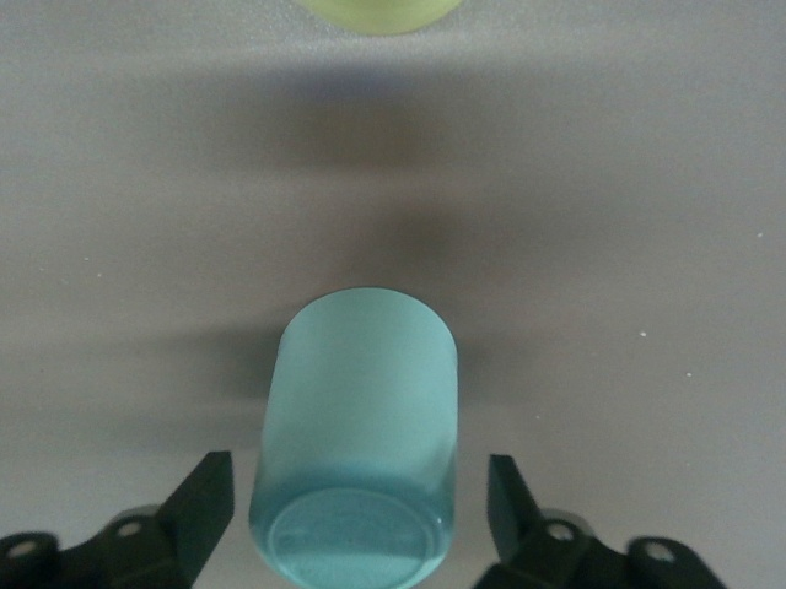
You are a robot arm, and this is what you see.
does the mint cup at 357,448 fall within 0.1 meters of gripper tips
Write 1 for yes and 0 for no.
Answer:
1
